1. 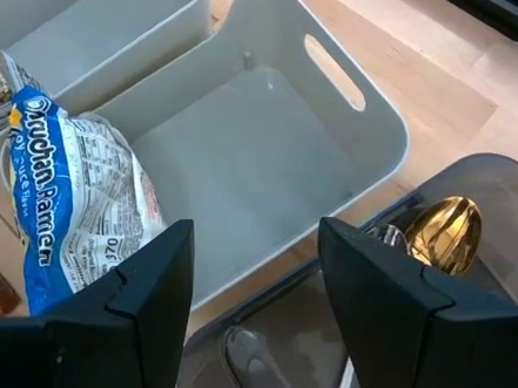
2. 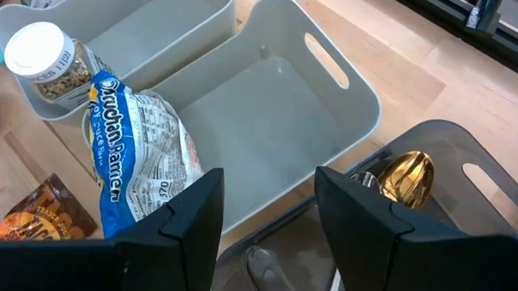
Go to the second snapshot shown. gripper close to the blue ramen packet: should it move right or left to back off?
right
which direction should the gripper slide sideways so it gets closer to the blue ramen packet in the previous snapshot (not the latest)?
left
